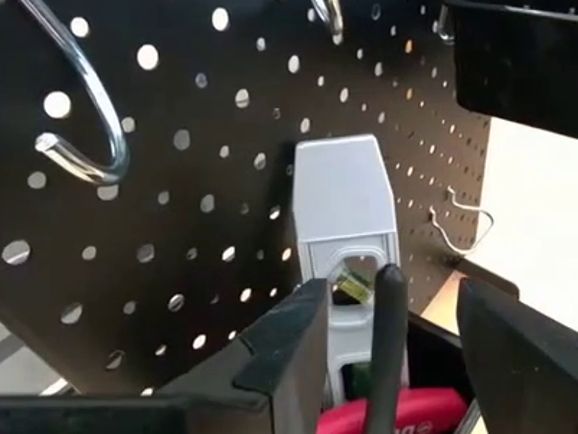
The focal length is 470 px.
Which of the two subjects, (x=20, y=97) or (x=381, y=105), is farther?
(x=381, y=105)

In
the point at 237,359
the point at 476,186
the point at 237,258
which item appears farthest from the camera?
the point at 476,186

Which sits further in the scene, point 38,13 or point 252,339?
point 38,13

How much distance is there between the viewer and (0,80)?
100mm

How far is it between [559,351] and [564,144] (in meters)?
0.578

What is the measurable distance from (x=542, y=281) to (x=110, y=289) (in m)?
0.401

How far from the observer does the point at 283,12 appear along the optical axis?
14.8 centimetres

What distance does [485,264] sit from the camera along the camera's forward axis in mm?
439

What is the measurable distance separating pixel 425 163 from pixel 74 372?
0.688ft

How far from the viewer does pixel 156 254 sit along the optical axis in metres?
0.148

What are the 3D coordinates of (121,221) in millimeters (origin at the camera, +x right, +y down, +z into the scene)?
(-45, 1, 135)

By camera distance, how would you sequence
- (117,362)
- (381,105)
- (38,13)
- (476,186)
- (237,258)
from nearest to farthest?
(38,13) < (117,362) < (237,258) < (381,105) < (476,186)

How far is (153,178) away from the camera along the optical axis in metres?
0.137

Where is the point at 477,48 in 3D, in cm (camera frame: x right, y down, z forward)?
(8.3, -7.5, 19.7)

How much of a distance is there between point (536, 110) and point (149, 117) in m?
0.163

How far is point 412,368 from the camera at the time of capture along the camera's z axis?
211 millimetres

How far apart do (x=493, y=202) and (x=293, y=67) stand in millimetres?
401

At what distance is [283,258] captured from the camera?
0.199 m

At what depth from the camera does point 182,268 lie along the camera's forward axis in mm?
159

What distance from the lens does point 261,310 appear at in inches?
7.91

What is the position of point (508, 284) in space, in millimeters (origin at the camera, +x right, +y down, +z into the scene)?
(202, 63, 406)

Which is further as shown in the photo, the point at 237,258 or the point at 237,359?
the point at 237,258

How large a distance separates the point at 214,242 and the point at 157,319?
30 millimetres
